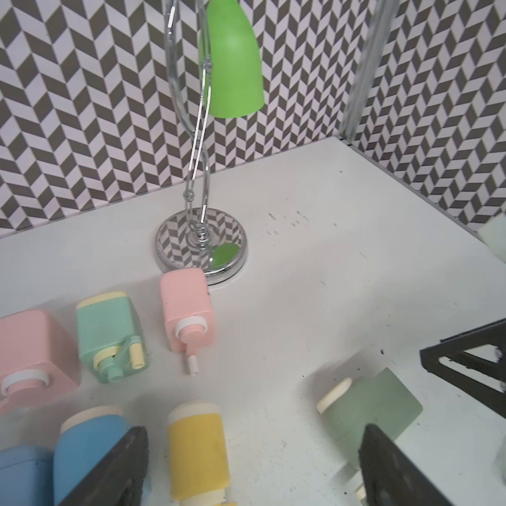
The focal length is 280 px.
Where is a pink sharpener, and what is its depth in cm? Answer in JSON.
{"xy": [29, 351], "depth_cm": 26.9}
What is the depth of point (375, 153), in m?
0.735
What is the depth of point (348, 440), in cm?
27.4
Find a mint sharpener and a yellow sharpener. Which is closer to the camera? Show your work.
Mint sharpener: at (108, 333), depth: about 27.5 cm
Yellow sharpener: at (195, 446), depth: about 23.1 cm
Depths: 23.1 < 27.5
Closer: yellow sharpener
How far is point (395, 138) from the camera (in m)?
0.673
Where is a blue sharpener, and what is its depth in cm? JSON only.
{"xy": [85, 443], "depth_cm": 21.9}
